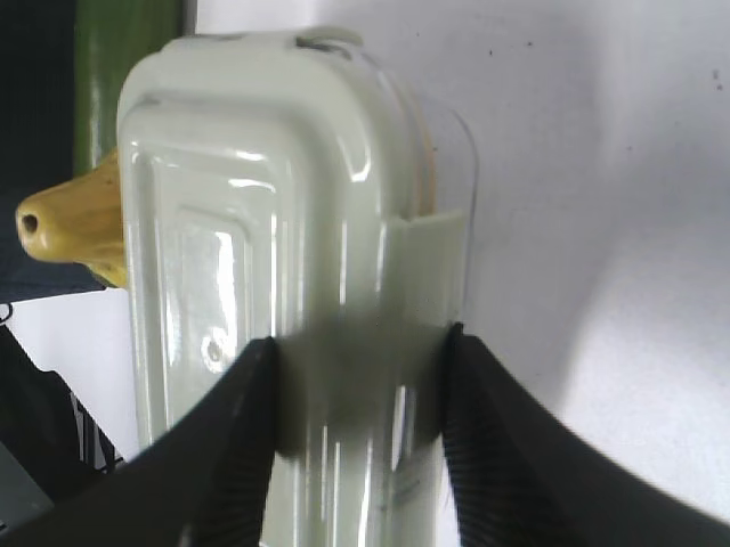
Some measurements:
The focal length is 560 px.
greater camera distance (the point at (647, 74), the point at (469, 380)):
The point at (647, 74).
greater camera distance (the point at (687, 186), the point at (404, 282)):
The point at (687, 186).
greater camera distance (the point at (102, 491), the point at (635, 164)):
The point at (635, 164).
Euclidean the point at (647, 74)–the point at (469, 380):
7.9 cm.
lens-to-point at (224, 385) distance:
9.3 cm.
